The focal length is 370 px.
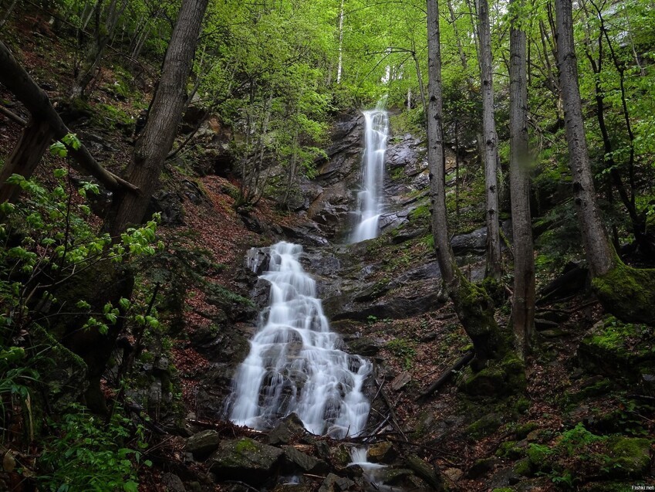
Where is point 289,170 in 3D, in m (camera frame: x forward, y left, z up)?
(21.10, 2.14, 4.28)

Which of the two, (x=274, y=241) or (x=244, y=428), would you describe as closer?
(x=244, y=428)

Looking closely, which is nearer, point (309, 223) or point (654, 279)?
point (654, 279)

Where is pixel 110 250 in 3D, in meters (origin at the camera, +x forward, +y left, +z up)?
(2.70, 1.57, -0.03)

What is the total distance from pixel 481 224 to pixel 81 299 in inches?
480

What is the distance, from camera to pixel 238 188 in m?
19.2

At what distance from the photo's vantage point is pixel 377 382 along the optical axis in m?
8.29

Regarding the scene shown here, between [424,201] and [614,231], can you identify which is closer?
[614,231]

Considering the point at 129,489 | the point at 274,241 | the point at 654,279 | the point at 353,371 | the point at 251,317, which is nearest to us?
the point at 129,489

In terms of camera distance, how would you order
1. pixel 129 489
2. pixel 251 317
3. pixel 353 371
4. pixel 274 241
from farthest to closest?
1. pixel 274 241
2. pixel 251 317
3. pixel 353 371
4. pixel 129 489

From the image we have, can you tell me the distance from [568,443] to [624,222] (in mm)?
4358

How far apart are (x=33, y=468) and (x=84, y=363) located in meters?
1.04

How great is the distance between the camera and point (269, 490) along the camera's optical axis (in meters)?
4.80

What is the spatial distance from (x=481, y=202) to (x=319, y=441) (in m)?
11.0

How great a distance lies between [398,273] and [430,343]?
3.85 m

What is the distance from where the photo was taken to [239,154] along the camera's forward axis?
20692 millimetres

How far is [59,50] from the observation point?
46.5ft

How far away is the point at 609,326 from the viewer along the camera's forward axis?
5.72 meters

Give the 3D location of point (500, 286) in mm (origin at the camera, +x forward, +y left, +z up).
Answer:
(8636, -4008, -948)

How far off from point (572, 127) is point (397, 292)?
281 inches

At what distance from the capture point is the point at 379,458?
6027 mm

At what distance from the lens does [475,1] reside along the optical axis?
10948 mm

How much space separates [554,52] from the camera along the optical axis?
1038 cm
